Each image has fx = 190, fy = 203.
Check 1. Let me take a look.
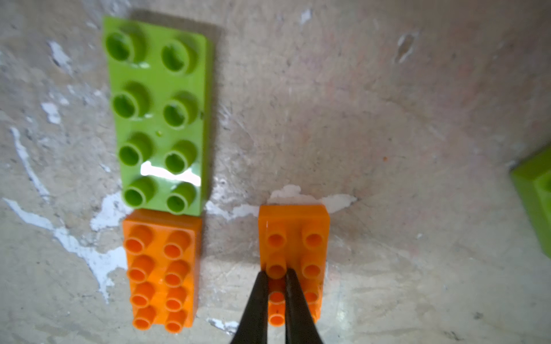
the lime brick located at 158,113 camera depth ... 0.069 metres.
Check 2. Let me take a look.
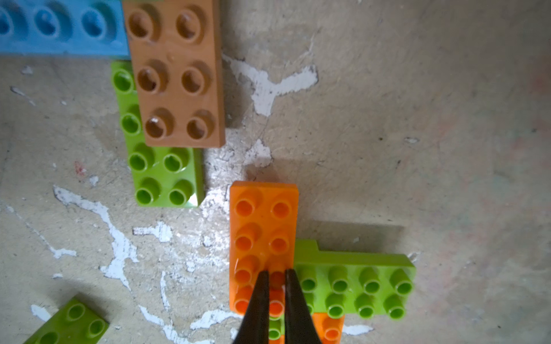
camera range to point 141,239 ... 0.118 metres.
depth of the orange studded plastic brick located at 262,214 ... 0.087 metres.
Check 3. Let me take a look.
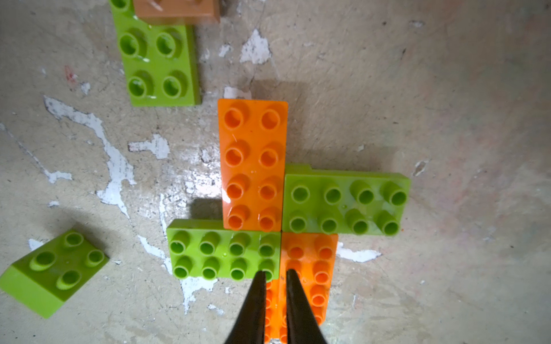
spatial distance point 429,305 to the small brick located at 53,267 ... 0.252 metres.
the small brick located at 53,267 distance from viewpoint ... 0.111 metres.
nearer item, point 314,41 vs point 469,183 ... Point 314,41.
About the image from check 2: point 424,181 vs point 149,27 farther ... Point 424,181.
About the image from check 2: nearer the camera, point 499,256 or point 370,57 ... Point 370,57.
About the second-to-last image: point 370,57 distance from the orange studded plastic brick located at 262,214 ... 0.083 metres.
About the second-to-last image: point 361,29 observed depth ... 0.085 metres.
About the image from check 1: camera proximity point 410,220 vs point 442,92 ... Point 442,92.
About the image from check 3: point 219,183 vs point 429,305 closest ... Point 219,183.
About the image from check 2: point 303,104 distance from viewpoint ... 0.094 metres.
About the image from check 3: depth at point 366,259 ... 0.136 metres.
